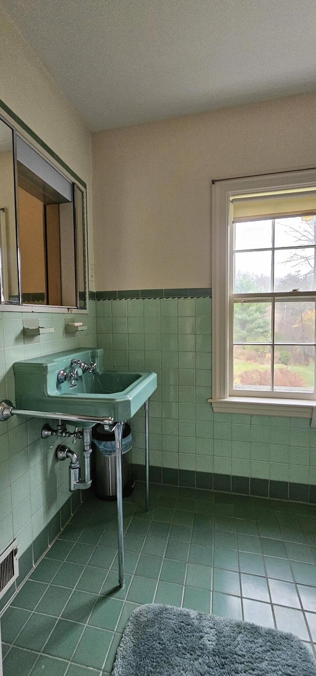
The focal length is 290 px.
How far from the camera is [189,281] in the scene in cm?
193

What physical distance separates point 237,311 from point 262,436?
85cm

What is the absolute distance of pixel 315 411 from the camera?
178 centimetres

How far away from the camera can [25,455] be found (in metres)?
1.38

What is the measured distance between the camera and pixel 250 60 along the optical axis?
1.48 metres

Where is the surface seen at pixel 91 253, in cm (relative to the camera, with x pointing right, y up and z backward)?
(-47, 60, -205)

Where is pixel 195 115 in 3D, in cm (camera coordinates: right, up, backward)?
(24, 141, -186)

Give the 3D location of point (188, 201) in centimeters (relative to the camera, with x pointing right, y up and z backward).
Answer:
(20, 89, -190)

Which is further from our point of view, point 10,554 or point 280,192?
point 280,192

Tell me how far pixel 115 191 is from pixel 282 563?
237 centimetres

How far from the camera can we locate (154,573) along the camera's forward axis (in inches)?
54.1

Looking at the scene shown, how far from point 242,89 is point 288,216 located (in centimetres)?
76

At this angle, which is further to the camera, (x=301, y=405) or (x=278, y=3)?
(x=301, y=405)

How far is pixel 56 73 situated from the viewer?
5.07 ft

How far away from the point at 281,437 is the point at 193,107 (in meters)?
2.14

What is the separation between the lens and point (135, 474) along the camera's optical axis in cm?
215

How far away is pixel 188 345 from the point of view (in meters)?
1.97

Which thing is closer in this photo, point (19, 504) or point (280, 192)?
point (19, 504)

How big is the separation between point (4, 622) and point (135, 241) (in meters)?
2.04

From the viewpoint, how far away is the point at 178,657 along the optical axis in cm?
102

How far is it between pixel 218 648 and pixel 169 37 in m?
2.54
